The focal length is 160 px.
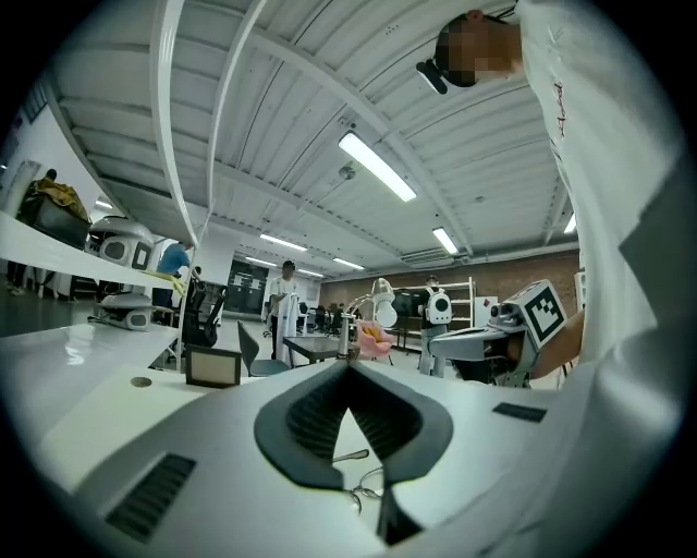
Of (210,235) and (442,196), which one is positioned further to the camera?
(210,235)

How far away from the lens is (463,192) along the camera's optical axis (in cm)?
207.9

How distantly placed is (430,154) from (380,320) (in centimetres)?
223.2

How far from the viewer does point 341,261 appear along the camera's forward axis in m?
4.821

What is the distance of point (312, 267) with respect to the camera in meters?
5.162

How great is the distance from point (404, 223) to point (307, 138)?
236.6 cm

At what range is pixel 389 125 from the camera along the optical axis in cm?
125.5

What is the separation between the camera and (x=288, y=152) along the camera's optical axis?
180.1cm

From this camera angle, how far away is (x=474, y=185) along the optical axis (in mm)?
1904

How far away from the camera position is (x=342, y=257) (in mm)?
4933

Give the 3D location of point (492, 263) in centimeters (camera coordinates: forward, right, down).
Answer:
(345.5, 381.6, -30.8)

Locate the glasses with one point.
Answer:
(366, 486)

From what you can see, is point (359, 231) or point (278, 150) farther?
point (359, 231)

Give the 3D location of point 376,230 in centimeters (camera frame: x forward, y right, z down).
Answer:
(361.2, 67.1, -100.9)

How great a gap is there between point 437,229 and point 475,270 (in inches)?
88.70

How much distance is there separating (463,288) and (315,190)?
4.149 meters

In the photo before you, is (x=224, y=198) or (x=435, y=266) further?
(x=435, y=266)

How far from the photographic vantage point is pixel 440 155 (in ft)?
5.234
